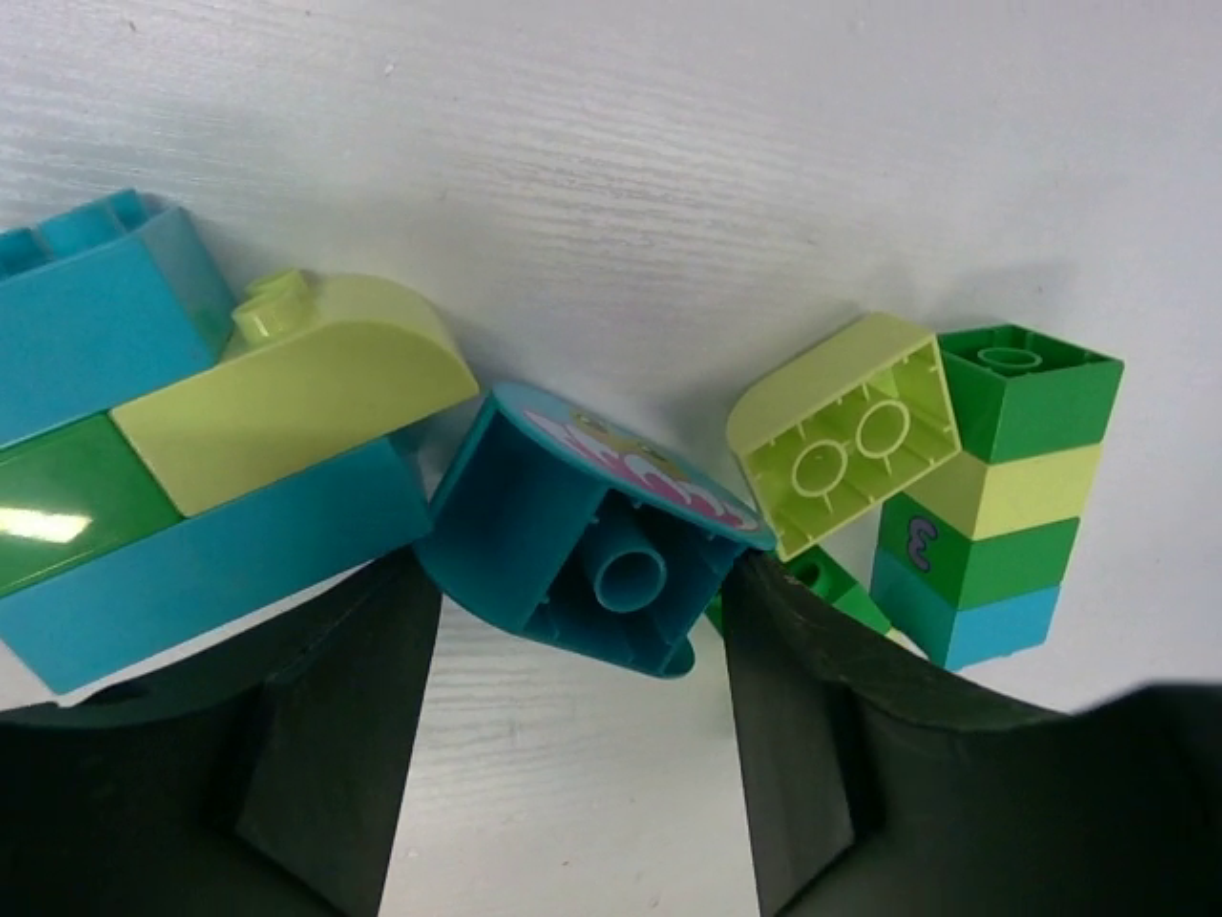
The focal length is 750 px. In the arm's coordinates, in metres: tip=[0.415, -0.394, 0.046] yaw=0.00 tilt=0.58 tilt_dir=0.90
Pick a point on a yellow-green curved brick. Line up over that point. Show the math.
Yellow-green curved brick: pixel (306, 392)
Where the gripper would land: (575, 555)
Error right in the picture ≈ -0.045 m
Error up in the picture ≈ 0.044 m
Picture right, in the arm's axes = (cos(yaw), sin(yaw)) = (cos(0.00), sin(0.00)) = (1.000, 0.000)
Picture up, in the arm's axes = (-sin(yaw), cos(yaw)) = (0.000, 1.000)
Move = error right × picture right + error up × picture up = -0.045 × (1.000, 0.000) + 0.044 × (0.000, 1.000) = (-0.045, 0.044) m
Target = tip + move = (0.415, -0.394) + (-0.045, 0.044) = (0.370, -0.350) m
Length of the move = √((-0.045)² + 0.044²) = 0.063 m
Lined up before the move (within 0.02 m)? 0.063 ≥ 0.02, so no
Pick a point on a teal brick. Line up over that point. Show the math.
Teal brick: pixel (583, 545)
Where the gripper would land: (575, 555)
Error right in the picture ≈ -0.005 m
Error up in the picture ≈ 0.014 m
Picture right, in the arm's axes = (cos(yaw), sin(yaw)) = (cos(0.00), sin(0.00)) = (1.000, 0.000)
Picture up, in the arm's axes = (-sin(yaw), cos(yaw)) = (0.000, 1.000)
Move = error right × picture right + error up × picture up = -0.005 × (1.000, 0.000) + 0.014 × (0.000, 1.000) = (-0.005, 0.014) m
Target = tip + move = (0.415, -0.394) + (-0.005, 0.014) = (0.410, -0.380) m
Length of the move = √((-0.005)² + 0.014²) = 0.015 m
Lined up before the move (within 0.02 m)? 0.015 < 0.02, so yes
